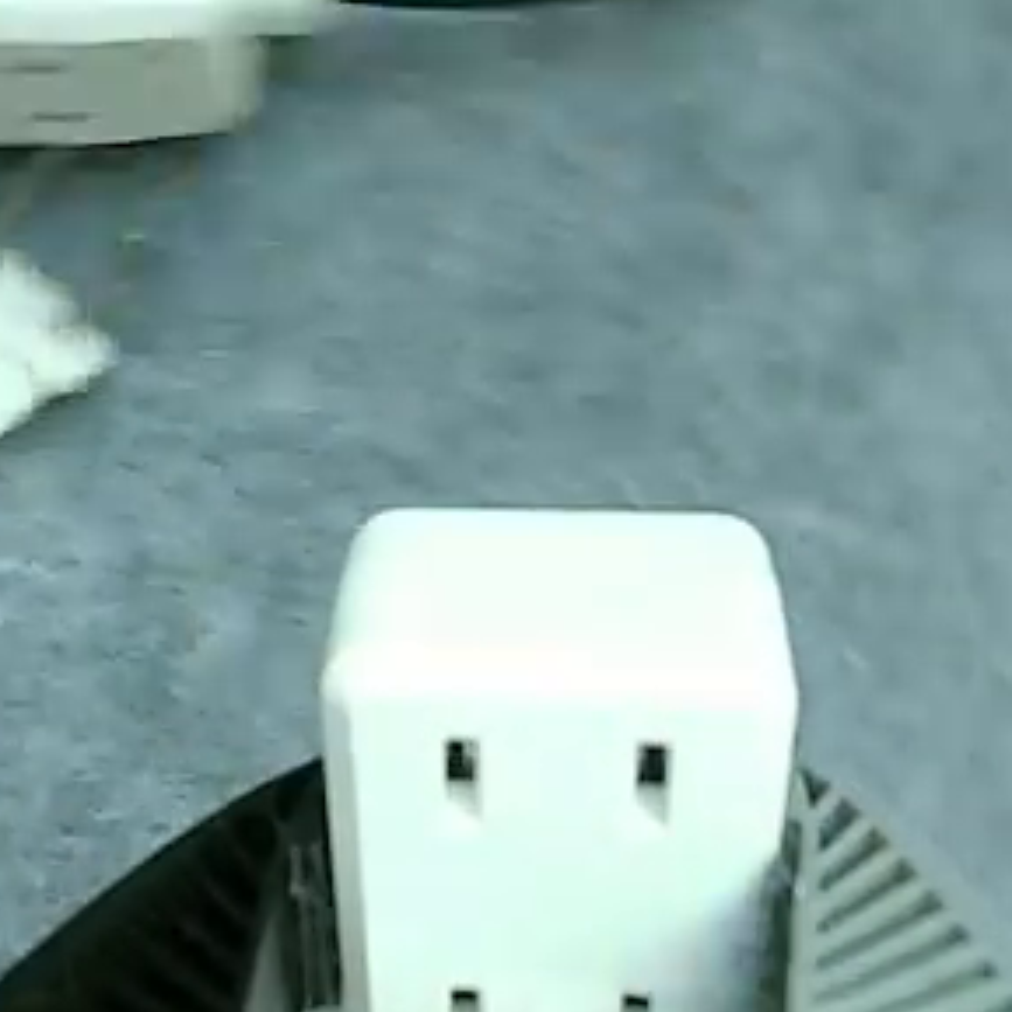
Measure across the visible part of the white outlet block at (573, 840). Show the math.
Real size ≈ 3.3 cm
Endpoints: (334, 840), (779, 840)
Size in pixels = 779 - 334 = 445 px
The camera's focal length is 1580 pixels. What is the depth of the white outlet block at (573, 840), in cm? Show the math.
Distance from the camera = focal length · real size / size in pixels = 1580 · 3.3 / 445 = 11.7 cm
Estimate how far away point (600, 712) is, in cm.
11.1
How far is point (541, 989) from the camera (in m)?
0.123
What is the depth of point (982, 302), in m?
0.174
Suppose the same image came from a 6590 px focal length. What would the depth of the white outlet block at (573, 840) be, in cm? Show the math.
Distance from the camera = focal length · real size / size in pixels = 6590 · 3.3 / 445 = 48.9 cm
